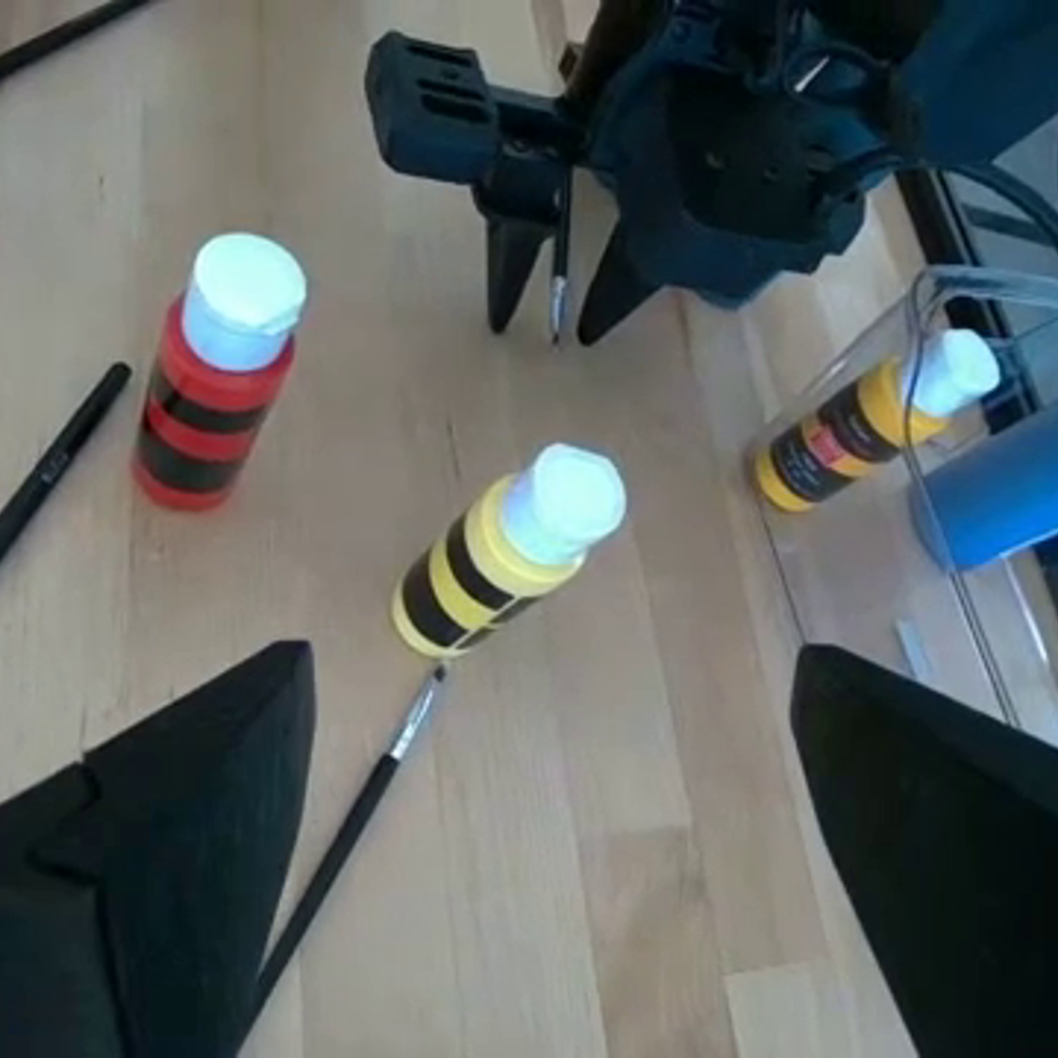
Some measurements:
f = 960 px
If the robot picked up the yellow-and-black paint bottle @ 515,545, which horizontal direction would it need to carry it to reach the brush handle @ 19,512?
left
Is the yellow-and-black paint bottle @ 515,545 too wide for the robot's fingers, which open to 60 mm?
no
